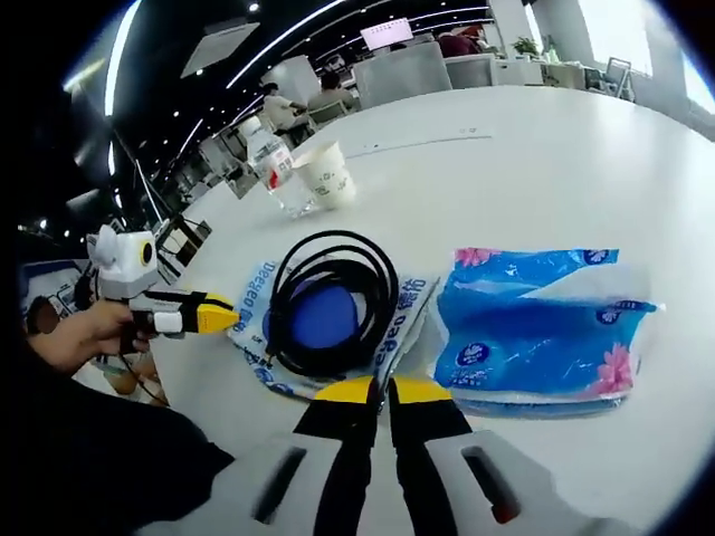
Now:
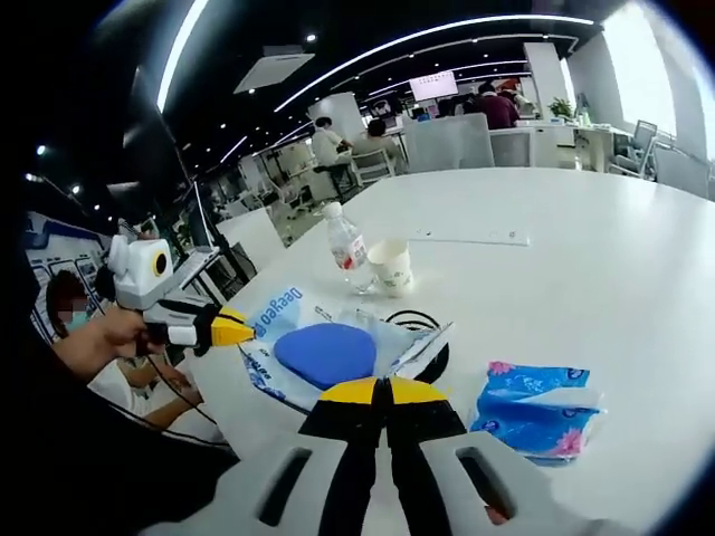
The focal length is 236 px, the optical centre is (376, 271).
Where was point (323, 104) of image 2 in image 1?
[276, 71]
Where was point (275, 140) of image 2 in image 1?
[232, 117]
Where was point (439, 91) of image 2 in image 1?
[393, 38]
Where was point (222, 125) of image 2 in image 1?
[175, 113]
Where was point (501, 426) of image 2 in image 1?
[493, 350]
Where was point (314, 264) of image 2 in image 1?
[258, 206]
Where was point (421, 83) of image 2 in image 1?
[374, 32]
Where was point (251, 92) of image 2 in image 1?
[199, 72]
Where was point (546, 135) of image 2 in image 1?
[511, 72]
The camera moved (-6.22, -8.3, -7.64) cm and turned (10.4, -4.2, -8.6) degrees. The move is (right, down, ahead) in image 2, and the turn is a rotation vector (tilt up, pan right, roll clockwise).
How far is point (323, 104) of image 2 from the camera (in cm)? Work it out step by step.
Same point in image 1: (276, 71)
Lens distortion: too large to triangulate
Depth ≈ 427.5 cm
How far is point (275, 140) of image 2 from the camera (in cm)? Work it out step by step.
Same point in image 1: (232, 117)
Lens distortion: too large to triangulate
Depth ≈ 502.5 cm
